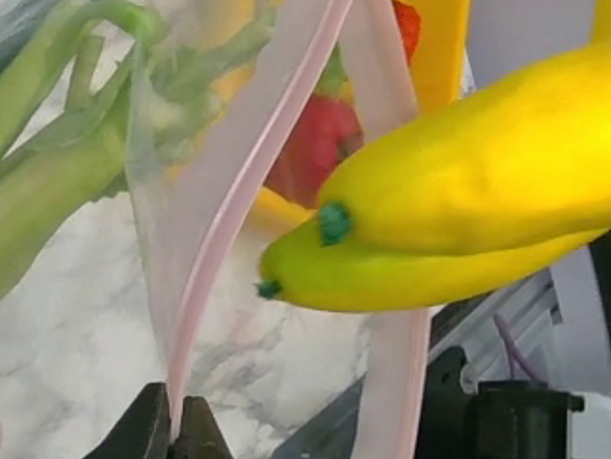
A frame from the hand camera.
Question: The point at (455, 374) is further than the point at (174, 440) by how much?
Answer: 0.620 m

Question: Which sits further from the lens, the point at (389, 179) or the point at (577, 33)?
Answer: the point at (577, 33)

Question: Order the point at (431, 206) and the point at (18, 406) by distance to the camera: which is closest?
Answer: the point at (431, 206)

